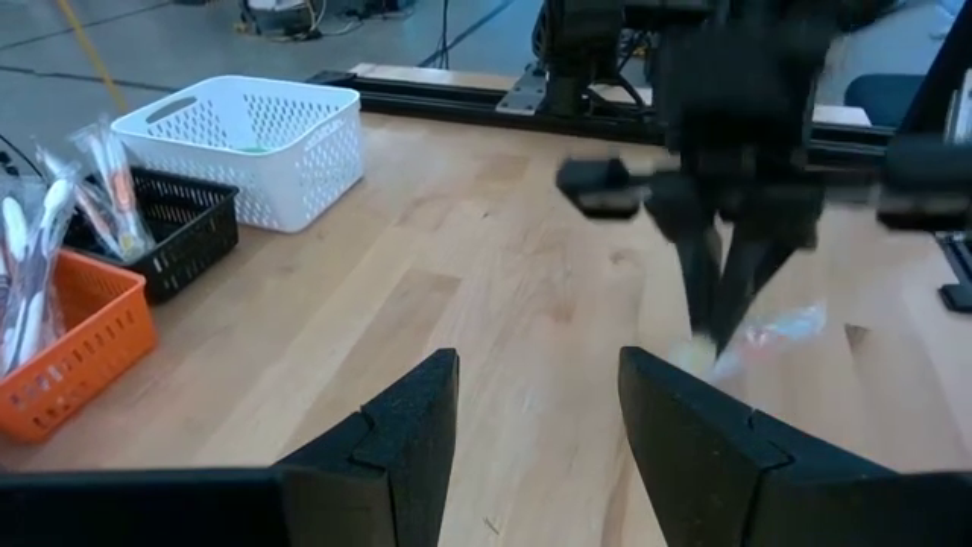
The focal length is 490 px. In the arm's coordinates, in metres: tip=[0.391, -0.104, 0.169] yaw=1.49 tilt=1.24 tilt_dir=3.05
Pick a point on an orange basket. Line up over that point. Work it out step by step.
Orange basket: pixel (52, 386)
Spot straight below the gripper: below the image
Offset right in the image ≈ -0.266 m
Offset up in the image ≈ 0.111 m
Image right, in the arm's axes = (cos(yaw), sin(yaw)) = (cos(1.49), sin(1.49)) = (0.081, 0.997)
Image up, in the arm's axes = (-sin(yaw), cos(yaw)) = (-0.997, 0.081)
Move = offset right · image right + offset up · image up = -0.266 · (0.081, 0.997) + 0.111 · (-0.997, 0.081) = (-0.132, -0.256) m
Target = tip + move = (0.391, -0.104) + (-0.132, -0.256) = (0.259, -0.360) m
Distance to move = √((-0.132)² + (-0.256)²) = 0.288 m
Lined up before the move (within 0.02 m)? 0.288 ≥ 0.02, so no
